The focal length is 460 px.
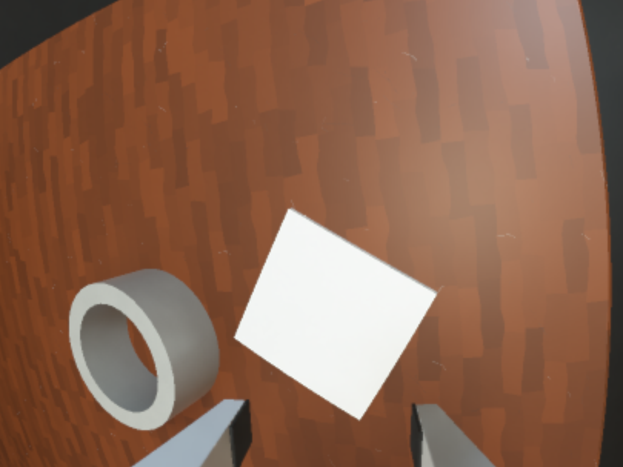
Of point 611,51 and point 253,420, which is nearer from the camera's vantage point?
point 253,420

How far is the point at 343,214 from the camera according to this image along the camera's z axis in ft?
0.810

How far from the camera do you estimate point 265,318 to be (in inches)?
10.75

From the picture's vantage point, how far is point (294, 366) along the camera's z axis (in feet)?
0.885

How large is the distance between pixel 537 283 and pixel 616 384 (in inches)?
42.87

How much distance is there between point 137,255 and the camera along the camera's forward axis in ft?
1.040

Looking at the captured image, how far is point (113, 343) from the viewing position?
0.319 m

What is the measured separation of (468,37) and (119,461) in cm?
44.9

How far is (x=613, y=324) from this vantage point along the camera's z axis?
0.959 meters

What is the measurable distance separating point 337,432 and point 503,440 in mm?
102

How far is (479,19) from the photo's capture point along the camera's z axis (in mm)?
201

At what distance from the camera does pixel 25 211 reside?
0.378 metres

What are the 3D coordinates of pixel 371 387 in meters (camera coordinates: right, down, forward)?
(0.033, 0.089, 0.251)

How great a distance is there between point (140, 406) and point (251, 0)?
0.900 feet

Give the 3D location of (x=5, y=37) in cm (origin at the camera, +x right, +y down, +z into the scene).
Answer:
(-160.6, -95.8, 183.8)
